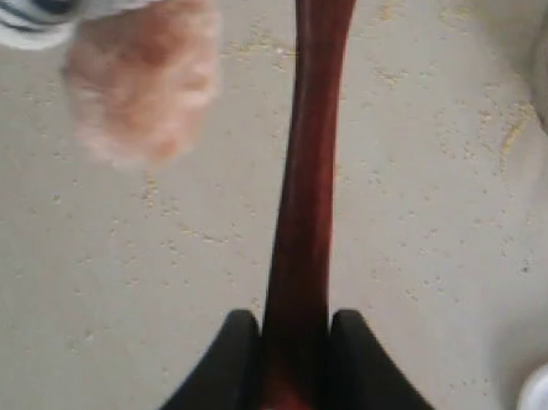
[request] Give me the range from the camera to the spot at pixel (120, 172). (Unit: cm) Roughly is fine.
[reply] Roughly 38 cm.
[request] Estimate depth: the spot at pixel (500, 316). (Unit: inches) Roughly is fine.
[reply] Around 15 in.
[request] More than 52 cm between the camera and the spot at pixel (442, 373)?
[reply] no
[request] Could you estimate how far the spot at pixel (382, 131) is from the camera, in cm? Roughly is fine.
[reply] About 38 cm from the camera.
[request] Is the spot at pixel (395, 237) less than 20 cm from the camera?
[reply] no
